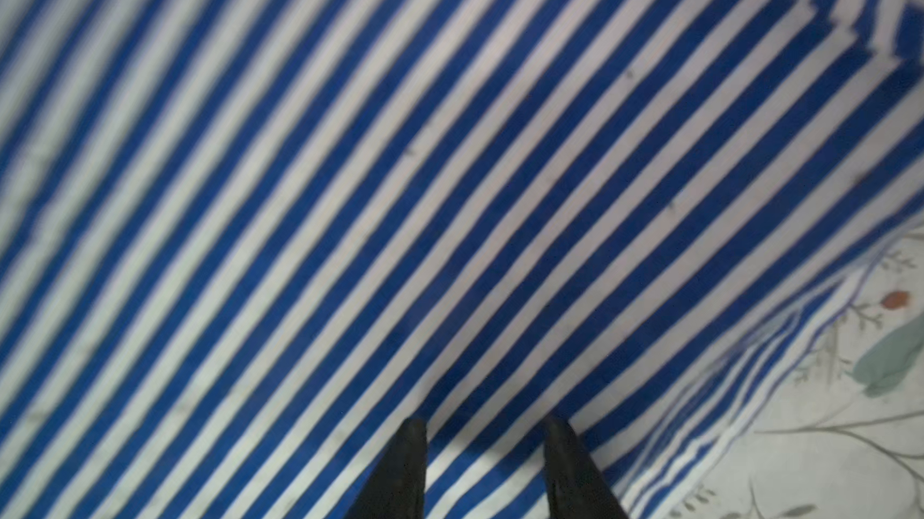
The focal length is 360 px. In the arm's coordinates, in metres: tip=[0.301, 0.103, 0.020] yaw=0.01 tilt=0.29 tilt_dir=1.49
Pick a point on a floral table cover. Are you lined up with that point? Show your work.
Floral table cover: at (866, 450)
Where the gripper would land: (481, 414)
Offset right in the picture ≈ 0.122 m
Offset up in the picture ≈ -0.016 m
Picture right, in the arm's axes = (cos(yaw), sin(yaw)) = (cos(0.01), sin(0.01)) = (1.000, 0.010)
Picture up, in the arm's axes = (-sin(yaw), cos(yaw)) = (-0.010, 1.000)
Move = offset right · picture right + offset up · picture up = 0.122 · (1.000, 0.010) + (-0.016) · (-0.010, 1.000) = (0.122, -0.015) m
New position = tip + move = (0.301, 0.103) + (0.122, -0.015) = (0.423, 0.088) m
Distance to move = √(0.122² + (-0.015)²) = 0.123 m
Lined up (within 0.02 m)? 0.123 ≥ 0.02, so no
